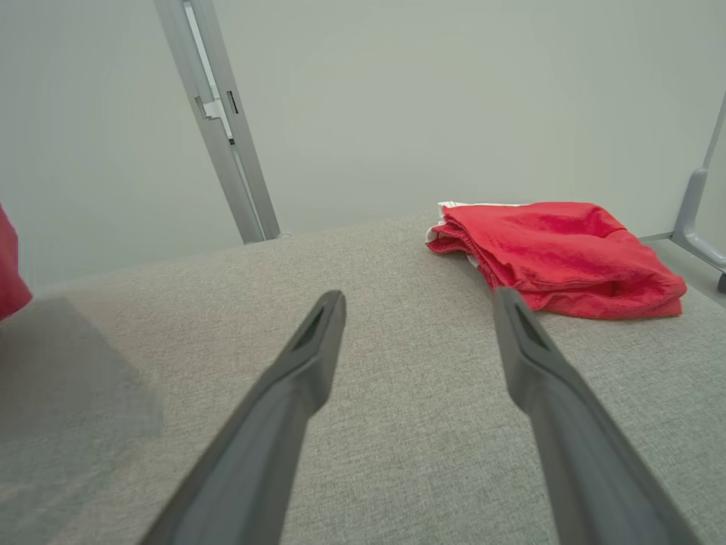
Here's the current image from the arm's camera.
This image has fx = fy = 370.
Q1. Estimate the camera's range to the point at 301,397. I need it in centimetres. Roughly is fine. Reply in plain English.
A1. The range from the camera to the point at 301,397 is 8cm.

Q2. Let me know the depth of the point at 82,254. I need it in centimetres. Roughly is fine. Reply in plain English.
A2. The distance from the camera to the point at 82,254 is 74cm.

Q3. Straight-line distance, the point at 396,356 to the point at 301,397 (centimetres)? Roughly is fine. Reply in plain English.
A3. Between the point at 396,356 and the point at 301,397, the distance is 18cm.

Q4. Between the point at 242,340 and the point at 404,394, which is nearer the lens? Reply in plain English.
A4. Checking the point at 404,394 against the point at 242,340, the one with less depth is the point at 404,394.

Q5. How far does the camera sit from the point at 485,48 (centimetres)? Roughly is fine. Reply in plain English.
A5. The point at 485,48 appears at a camera distance of 61cm.

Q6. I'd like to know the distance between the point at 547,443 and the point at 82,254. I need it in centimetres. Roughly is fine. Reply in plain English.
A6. The actual distance between the point at 547,443 and the point at 82,254 is close to 88cm.

